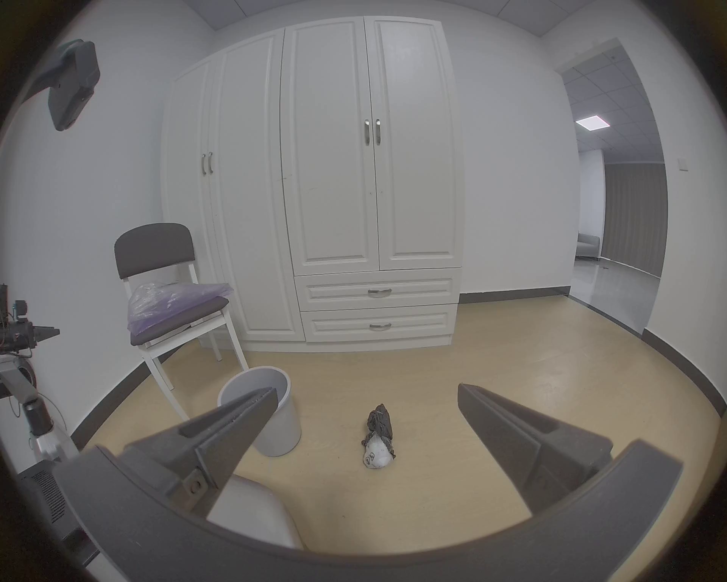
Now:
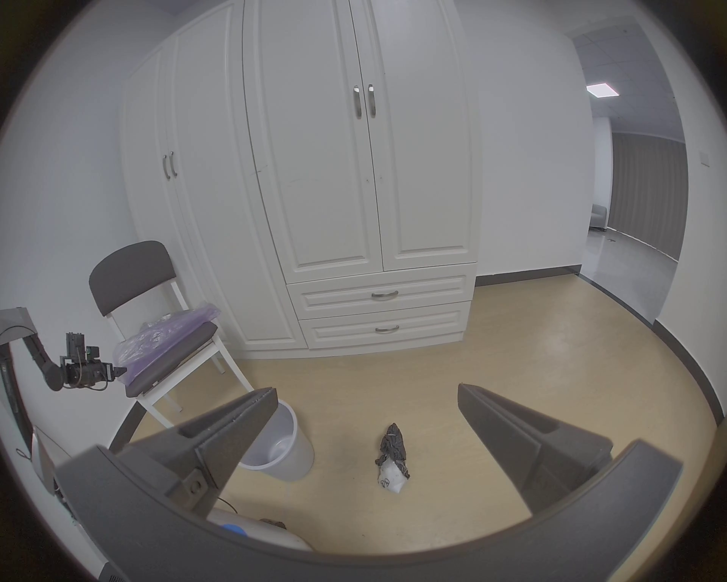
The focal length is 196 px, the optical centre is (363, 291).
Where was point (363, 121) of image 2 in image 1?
[370, 147]
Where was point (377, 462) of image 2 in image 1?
[363, 442]
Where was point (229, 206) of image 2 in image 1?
[254, 204]
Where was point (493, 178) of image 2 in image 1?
[482, 204]
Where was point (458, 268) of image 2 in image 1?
[445, 272]
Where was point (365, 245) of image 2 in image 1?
[365, 246]
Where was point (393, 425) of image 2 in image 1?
[381, 406]
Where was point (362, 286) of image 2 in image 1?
[360, 283]
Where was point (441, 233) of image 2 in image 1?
[429, 240]
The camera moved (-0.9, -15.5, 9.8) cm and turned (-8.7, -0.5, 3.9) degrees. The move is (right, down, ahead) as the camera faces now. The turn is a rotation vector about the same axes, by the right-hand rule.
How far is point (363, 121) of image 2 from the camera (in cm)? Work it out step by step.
Match in image 1: (370, 147)
Lens distortion: too large to triangulate
Depth by eye ≈ 50.4 cm
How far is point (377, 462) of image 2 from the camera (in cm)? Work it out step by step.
Match in image 1: (363, 442)
Lens distortion: too large to triangulate
Depth by eye ≈ 51.6 cm
